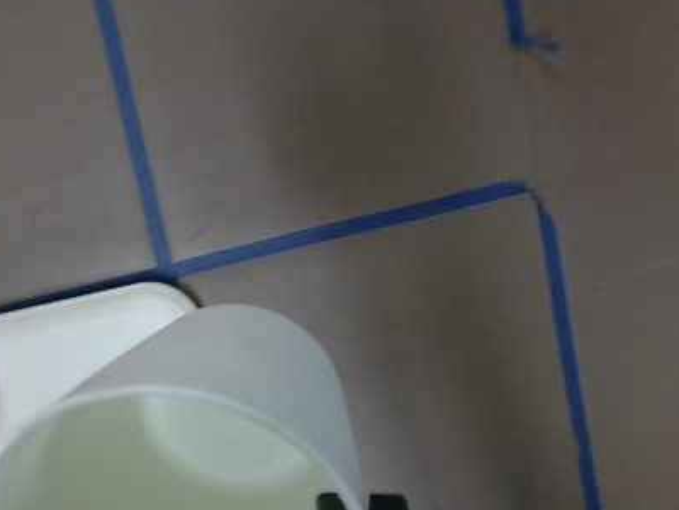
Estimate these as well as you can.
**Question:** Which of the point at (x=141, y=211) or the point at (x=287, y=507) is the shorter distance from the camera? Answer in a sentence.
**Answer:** It's the point at (x=287, y=507).

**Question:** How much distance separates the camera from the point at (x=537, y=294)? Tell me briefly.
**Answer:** Around 48.5 cm.

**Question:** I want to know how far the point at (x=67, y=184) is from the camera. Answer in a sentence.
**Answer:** That's 45.4 cm.

